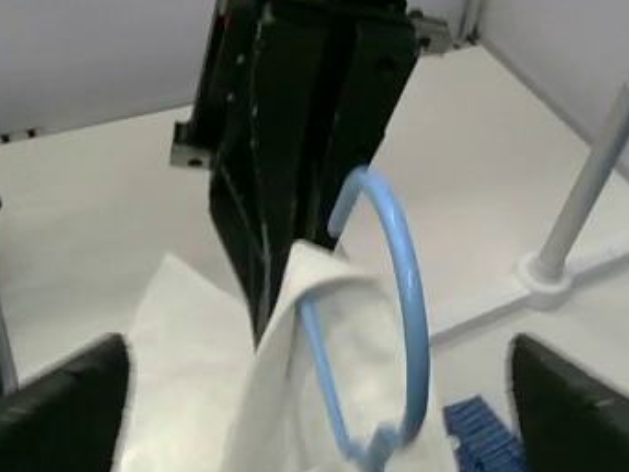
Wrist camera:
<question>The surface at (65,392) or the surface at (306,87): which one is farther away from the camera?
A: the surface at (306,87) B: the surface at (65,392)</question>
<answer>A</answer>
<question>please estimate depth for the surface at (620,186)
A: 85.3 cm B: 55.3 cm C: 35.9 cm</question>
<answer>A</answer>
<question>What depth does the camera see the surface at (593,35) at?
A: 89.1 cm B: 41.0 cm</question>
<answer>A</answer>
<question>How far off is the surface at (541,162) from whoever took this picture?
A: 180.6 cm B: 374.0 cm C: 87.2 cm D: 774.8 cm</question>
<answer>C</answer>
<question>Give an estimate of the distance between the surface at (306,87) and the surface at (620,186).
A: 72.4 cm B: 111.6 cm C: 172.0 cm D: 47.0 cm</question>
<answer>A</answer>
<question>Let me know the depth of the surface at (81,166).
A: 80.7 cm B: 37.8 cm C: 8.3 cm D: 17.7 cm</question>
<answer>A</answer>
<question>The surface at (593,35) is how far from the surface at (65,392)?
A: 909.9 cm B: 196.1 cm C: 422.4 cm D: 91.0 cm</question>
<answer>D</answer>
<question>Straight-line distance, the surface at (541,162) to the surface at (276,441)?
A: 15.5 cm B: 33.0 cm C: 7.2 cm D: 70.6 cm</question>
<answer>D</answer>
